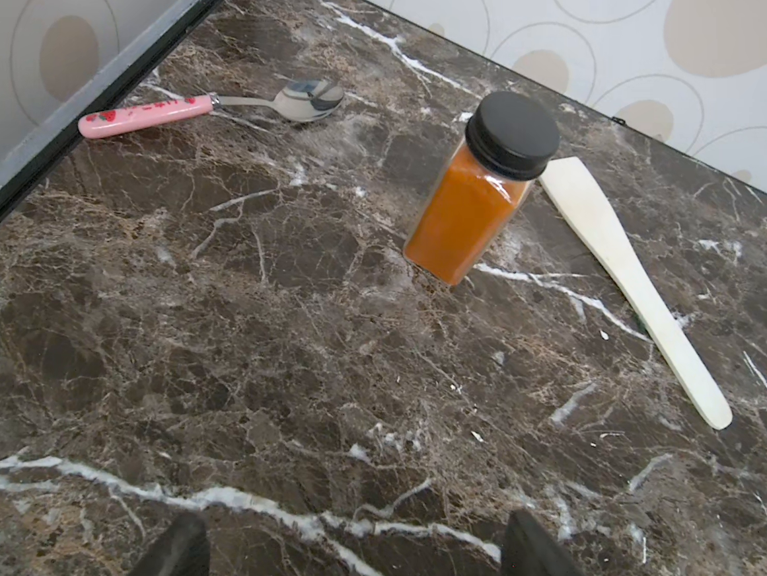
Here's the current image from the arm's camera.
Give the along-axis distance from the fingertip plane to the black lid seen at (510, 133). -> 15.1 cm forward.
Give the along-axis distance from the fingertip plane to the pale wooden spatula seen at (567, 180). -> 29.1 cm forward.
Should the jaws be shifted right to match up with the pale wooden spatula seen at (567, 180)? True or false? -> True.
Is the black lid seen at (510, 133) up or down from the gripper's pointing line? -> Shift up.
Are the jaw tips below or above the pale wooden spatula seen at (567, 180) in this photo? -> In the photo, the jaw tips are below the pale wooden spatula seen at (567, 180).
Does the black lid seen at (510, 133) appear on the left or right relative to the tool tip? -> Right, I think.
